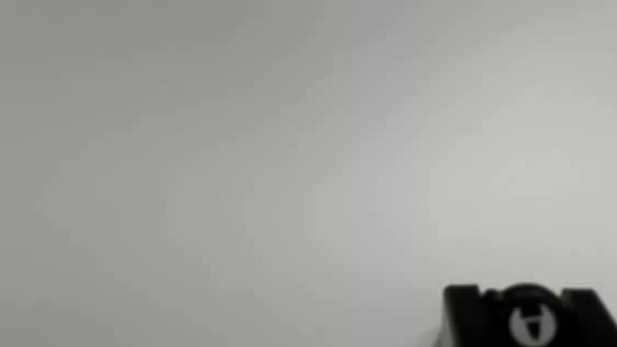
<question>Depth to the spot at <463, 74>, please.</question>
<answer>I'd estimate 0.332 meters.</answer>
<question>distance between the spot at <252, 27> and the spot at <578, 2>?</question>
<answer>About 0.146 meters, straight-line.</answer>
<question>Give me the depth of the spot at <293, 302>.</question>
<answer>Close to 0.273 meters.</answer>
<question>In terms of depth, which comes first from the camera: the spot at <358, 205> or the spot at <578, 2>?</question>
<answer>It's the spot at <358, 205>.</answer>
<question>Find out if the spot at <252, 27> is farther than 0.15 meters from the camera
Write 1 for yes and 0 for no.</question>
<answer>1</answer>
